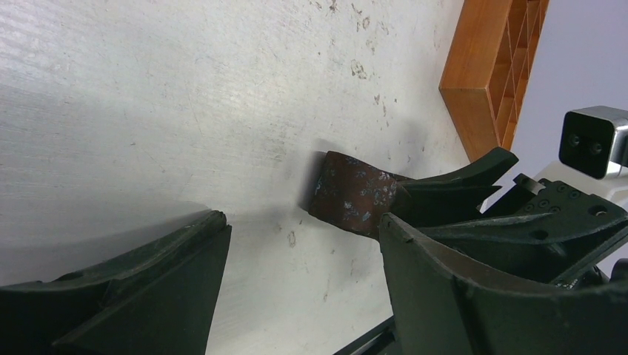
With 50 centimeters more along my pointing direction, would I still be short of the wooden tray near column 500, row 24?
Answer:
No
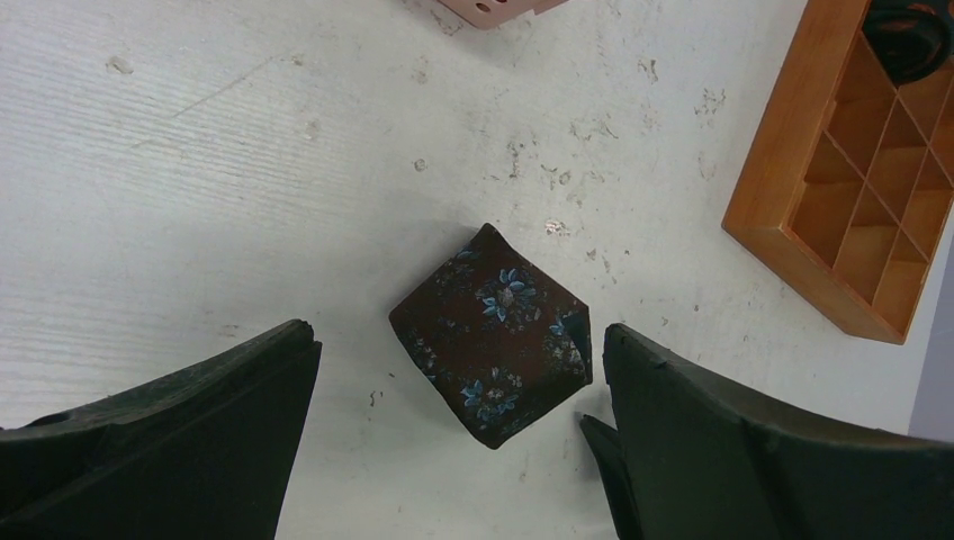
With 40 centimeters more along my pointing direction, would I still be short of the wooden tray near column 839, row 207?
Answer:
No
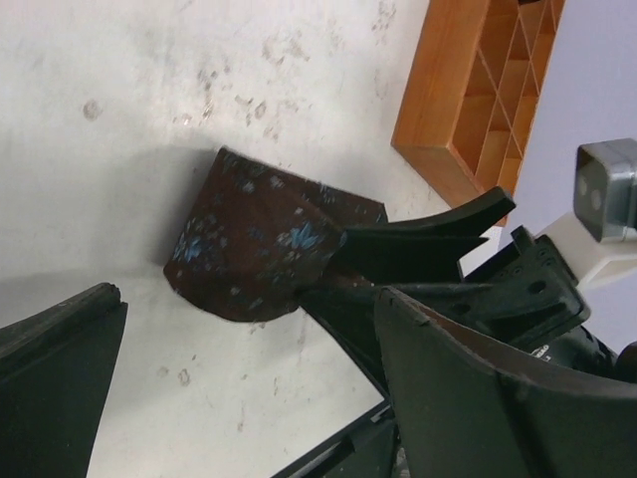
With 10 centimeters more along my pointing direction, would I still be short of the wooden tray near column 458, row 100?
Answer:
Yes
